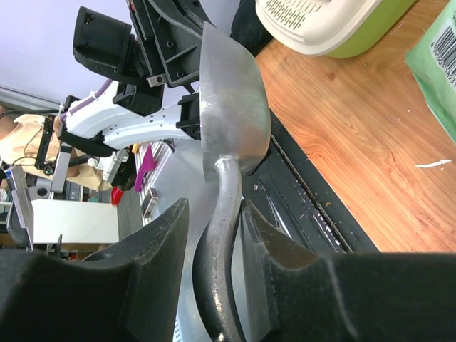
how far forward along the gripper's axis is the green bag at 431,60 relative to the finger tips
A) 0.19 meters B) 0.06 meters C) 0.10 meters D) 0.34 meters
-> A)
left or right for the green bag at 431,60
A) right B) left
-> A)
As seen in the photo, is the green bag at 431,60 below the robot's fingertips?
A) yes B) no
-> B)
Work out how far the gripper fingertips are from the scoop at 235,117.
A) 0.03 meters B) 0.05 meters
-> B)
